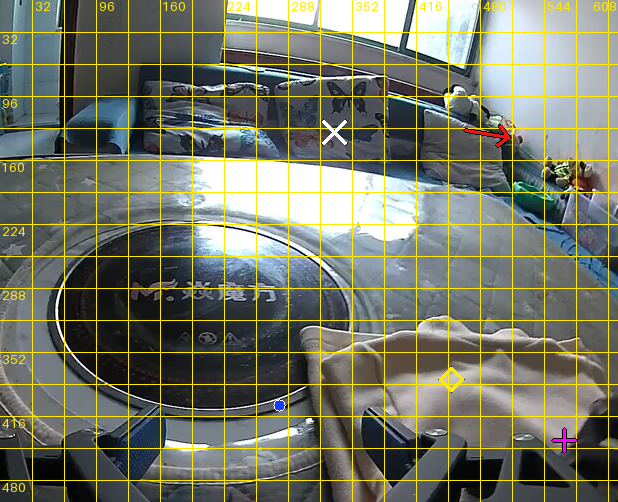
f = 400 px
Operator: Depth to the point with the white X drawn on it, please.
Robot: about 194.1 cm
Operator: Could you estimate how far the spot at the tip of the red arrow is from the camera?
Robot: about 235.2 cm
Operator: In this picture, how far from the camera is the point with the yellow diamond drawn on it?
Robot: about 23.1 cm
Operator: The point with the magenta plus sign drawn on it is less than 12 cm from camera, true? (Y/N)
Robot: N
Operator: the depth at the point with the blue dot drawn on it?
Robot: about 21.8 cm
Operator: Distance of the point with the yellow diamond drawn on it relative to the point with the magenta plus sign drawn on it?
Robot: about 9.7 cm
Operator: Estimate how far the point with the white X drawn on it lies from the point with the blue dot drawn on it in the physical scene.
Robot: about 185.9 cm
